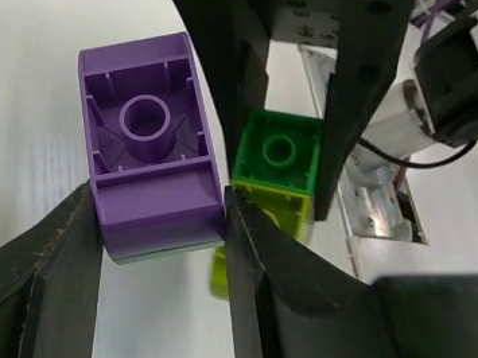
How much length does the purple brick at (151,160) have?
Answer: Approximately 2.3 in.
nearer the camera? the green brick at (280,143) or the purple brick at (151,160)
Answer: The purple brick.
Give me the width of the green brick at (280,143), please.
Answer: Approximately 1.3 in.
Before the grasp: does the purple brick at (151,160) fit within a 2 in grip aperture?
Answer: Yes.
